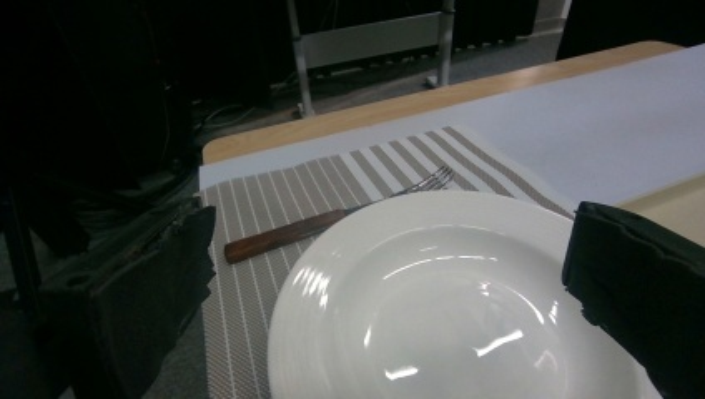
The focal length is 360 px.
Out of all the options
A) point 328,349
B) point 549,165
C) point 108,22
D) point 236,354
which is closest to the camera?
point 328,349

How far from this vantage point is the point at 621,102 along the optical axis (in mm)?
435

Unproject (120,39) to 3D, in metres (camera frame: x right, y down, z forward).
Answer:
(-0.712, -0.494, 1.098)

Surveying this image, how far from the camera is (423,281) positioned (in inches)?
9.43

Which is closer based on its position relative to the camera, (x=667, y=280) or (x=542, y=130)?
(x=667, y=280)

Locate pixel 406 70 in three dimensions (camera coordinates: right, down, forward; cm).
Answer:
(31.5, -75.7, 211.0)

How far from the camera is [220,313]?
243 millimetres

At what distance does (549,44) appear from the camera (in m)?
2.353

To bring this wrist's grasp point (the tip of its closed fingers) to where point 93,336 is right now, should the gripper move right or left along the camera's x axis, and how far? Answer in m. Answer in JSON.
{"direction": "left", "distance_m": 0.049}

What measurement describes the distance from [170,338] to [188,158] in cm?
155.9

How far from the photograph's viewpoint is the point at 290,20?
144.4 centimetres

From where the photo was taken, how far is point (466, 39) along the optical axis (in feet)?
7.399

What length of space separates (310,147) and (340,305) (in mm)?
224

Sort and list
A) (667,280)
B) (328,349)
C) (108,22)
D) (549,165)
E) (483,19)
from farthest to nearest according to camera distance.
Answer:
(483,19), (108,22), (549,165), (328,349), (667,280)

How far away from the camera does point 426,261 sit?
0.248 metres

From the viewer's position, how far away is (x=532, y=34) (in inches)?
96.88

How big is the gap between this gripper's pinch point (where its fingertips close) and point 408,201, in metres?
0.156

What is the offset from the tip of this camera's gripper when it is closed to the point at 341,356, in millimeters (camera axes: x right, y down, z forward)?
(-16, 78, 84)

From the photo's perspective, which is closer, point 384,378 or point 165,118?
point 384,378

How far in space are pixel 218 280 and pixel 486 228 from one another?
0.640 feet

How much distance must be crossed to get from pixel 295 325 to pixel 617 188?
0.298m

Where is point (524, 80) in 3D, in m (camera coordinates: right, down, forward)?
(0.259, -0.180, 0.541)

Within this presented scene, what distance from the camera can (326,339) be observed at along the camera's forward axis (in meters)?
0.199

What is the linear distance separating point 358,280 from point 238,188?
17.4 centimetres

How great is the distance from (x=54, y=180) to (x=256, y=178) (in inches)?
40.70

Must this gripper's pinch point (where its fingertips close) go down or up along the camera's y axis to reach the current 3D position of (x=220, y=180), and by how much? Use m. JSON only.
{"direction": "up", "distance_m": 0.027}

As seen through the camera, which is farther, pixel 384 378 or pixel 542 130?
pixel 542 130
